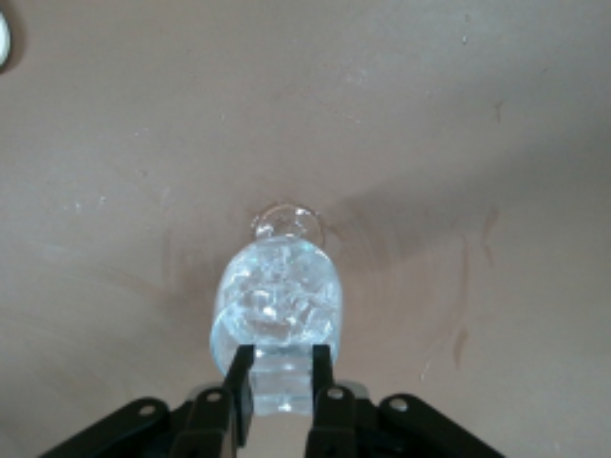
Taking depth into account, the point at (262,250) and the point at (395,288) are 0.24 m apart.
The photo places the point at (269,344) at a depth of 0.17 m.
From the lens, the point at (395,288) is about 0.39 m away.
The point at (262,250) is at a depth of 0.18 m.
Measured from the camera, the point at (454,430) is 0.10 m away.
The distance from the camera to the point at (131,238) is 0.37 m.
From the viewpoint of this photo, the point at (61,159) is 0.35 m away.
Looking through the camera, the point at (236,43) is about 0.33 m away.
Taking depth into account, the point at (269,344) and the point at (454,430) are 0.09 m apart.
